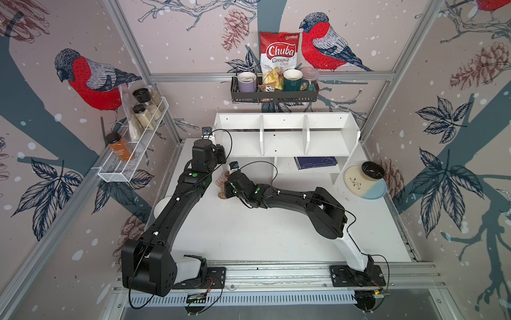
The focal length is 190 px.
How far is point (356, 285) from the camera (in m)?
0.725
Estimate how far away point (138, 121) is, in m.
0.778
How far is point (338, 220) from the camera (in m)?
0.551
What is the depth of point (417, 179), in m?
0.852
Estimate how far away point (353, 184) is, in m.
1.010
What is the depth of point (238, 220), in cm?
89.8
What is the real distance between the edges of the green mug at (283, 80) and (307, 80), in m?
0.107
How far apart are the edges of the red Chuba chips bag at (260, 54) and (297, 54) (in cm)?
16.8
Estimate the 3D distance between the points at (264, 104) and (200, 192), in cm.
72.5
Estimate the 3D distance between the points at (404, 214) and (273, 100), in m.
0.835
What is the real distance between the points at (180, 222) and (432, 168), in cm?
93.9
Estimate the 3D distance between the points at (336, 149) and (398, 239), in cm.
47.6
